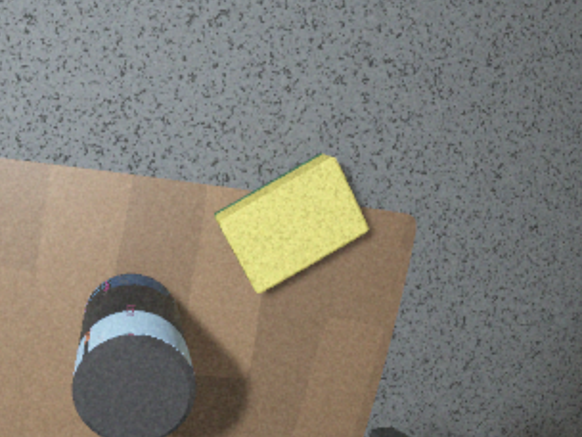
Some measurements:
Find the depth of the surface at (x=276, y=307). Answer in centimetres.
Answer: 46.1 centimetres or so.
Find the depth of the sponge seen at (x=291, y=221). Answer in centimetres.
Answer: 42.0 centimetres or so.
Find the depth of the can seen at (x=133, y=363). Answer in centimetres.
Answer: 31.6 centimetres or so.
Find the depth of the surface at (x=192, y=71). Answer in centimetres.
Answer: 41.4 centimetres or so.
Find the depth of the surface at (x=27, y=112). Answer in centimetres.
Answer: 39.1 centimetres or so.
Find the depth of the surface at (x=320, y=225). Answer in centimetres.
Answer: 42.5 centimetres or so.
